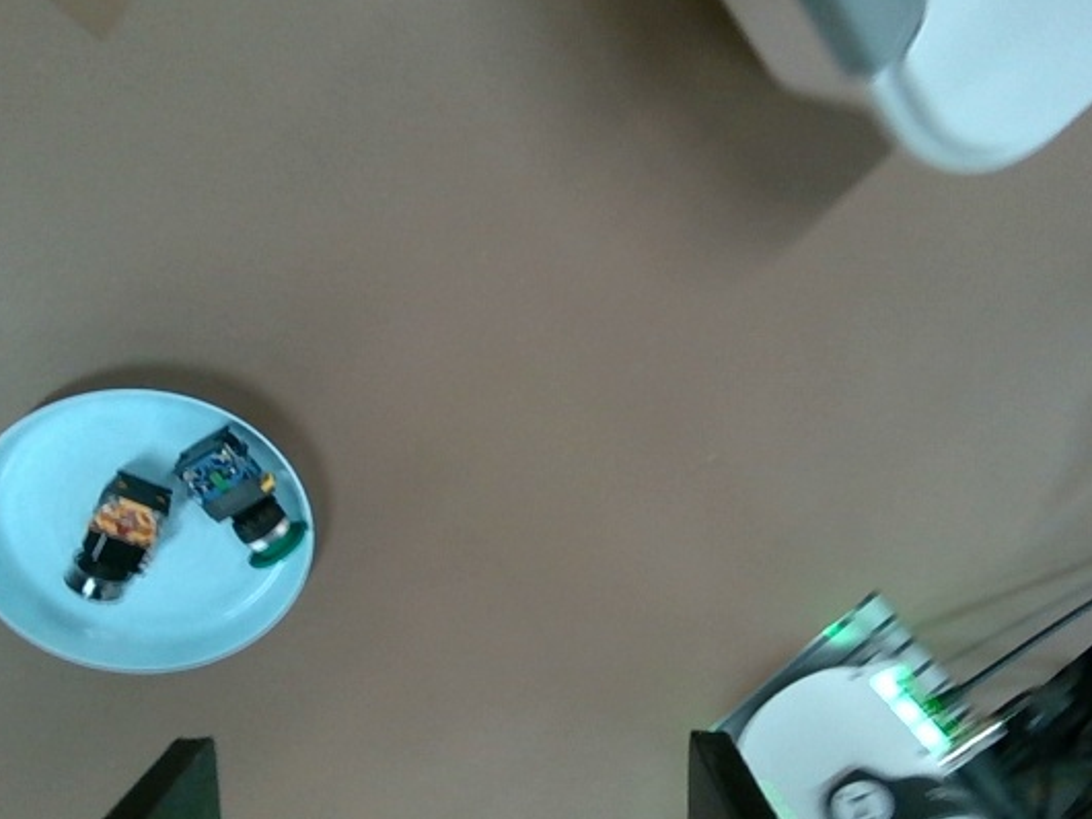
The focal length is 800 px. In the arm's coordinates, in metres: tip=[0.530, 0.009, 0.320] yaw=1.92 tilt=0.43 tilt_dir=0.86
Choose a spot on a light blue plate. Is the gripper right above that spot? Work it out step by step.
Light blue plate: pixel (198, 603)
Where the gripper would land: (361, 313)
Error right in the picture ≈ -0.119 m
Error up in the picture ≈ -0.175 m
Picture right, in the arm's axes = (cos(yaw), sin(yaw)) = (cos(1.92), sin(1.92)) = (-0.342, 0.940)
Picture up, in the arm's axes = (-sin(yaw), cos(yaw)) = (-0.940, -0.342)
Move = error right · picture right + error up · picture up = -0.119 · (-0.342, 0.940) + (-0.175) · (-0.940, -0.342) = (0.205, -0.052) m
New position = tip + move = (0.530, 0.009) + (0.205, -0.052) = (0.735, -0.043) m
Length of the move = √(0.205² + (-0.052)²) = 0.211 m
Lined up (within 0.02 m)? 0.211 ≥ 0.02, so no
